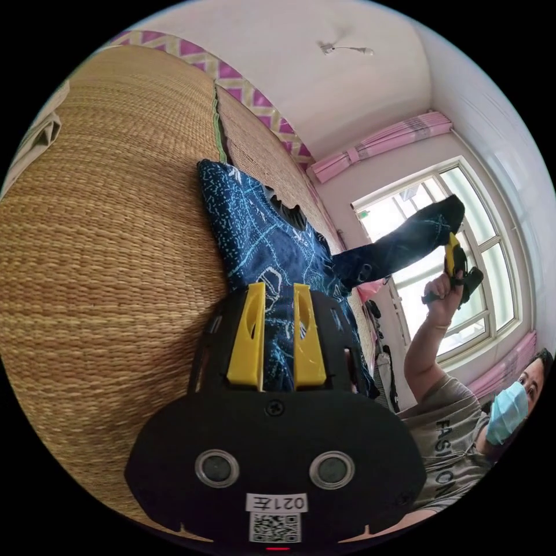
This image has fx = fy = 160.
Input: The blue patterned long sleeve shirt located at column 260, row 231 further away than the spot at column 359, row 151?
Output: No.
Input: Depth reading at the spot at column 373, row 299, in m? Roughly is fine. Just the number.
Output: 1.5
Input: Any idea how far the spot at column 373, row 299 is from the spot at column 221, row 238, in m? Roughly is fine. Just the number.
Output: 1.6
